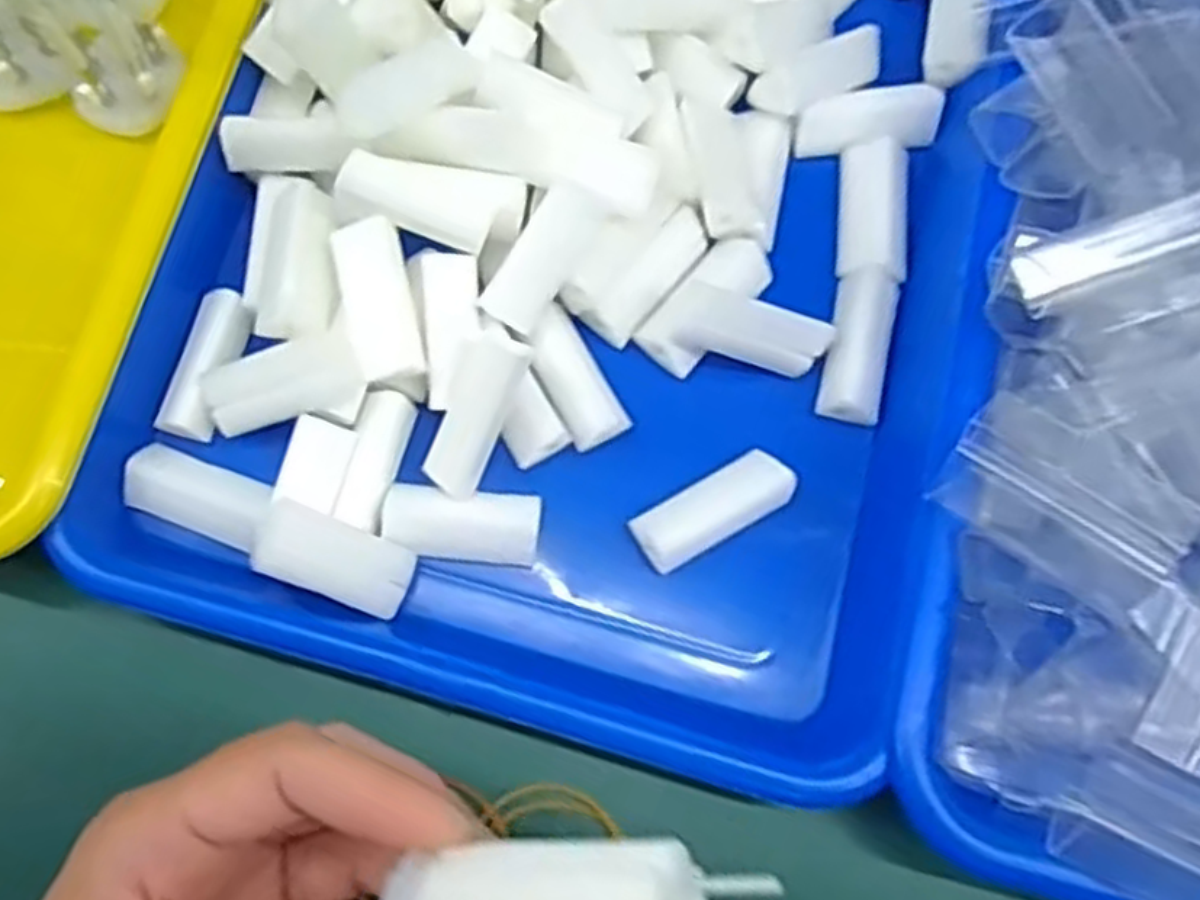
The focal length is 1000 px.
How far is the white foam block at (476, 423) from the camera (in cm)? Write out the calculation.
Edges: (505, 331), (440, 490)
True size ≈ 5.0 cm
Size in pixels = √((505 − 440)² + (490 − 331)²) = 172 px
Distance = focal length × true size / size in pixels = 1000 × 5.0 / 172 = 29.1 cm
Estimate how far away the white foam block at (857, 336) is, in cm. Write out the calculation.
Edges: (874, 266), (845, 422)
True size ≈ 4.8 cm
Size in pixels = √((874 − 845)² + (422 − 266)²) = 159 px
Distance = focal length × true size / size in pixels = 1000 × 4.8 / 159 = 30.2 cm
